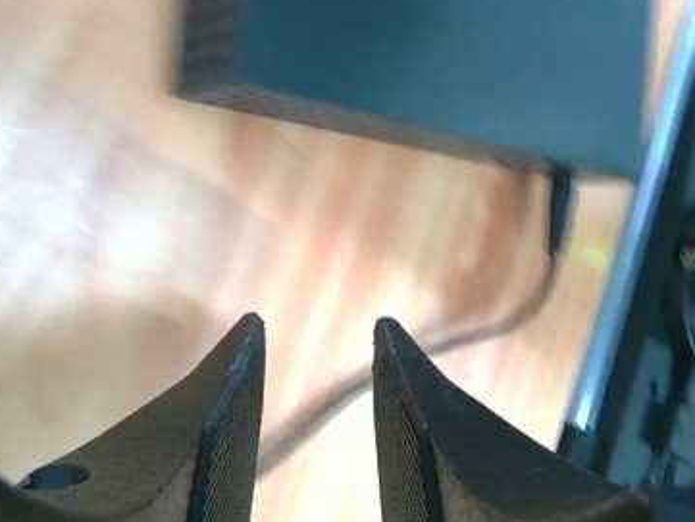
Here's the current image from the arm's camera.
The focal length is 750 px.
Prompt: What's the depth of the spot at <153, 39> in this frame? Answer in a sentence.
Response: The spot at <153, 39> appears at a camera distance of 15.8 cm.

Prompt: Please report the distance between the lens and the spot at <643, 287>. Answer in a sentence.
Response: The camera sees the spot at <643, 287> at a depth of 29.0 cm.

Prompt: Say the depth of the spot at <197, 282>. Answer in a sentence.
Response: Looking through the camera, the spot at <197, 282> is about 16.8 cm away.

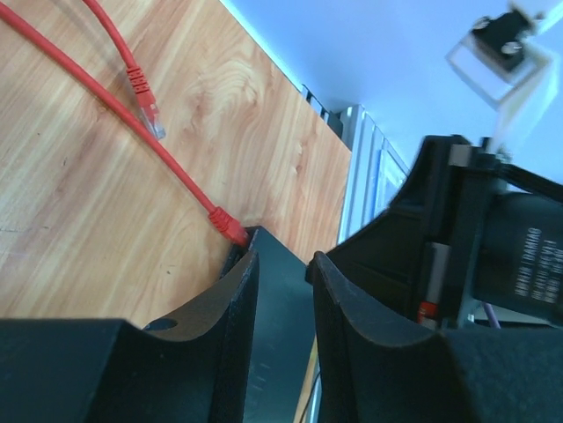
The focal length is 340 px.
Prompt: What's the depth of the spot at <87, 305> in this frame? Answer in a sentence.
Response: The spot at <87, 305> appears at a camera distance of 18.1 cm.

Prompt: Please report the distance between the lens and the spot at <392, 156>. Answer in a sentence.
Response: The camera sees the spot at <392, 156> at a depth of 52.3 cm.

Prompt: Say the depth of the spot at <323, 114>. Answer in a sentence.
Response: Looking through the camera, the spot at <323, 114> is about 42.2 cm away.

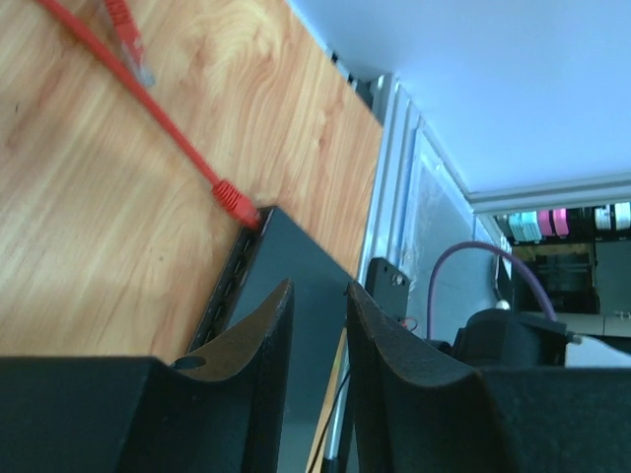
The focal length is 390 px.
Prompt: What's the depth of the spot at <38, 200> in this frame? Answer in a sentence.
Response: The spot at <38, 200> appears at a camera distance of 15.6 cm.

Prompt: Please report the distance between the lens and the spot at <33, 49>. Answer in a sentence.
Response: The camera sees the spot at <33, 49> at a depth of 15.7 cm.

Prompt: Say the depth of the spot at <580, 228>. Answer in a sentence.
Response: Looking through the camera, the spot at <580, 228> is about 351.1 cm away.

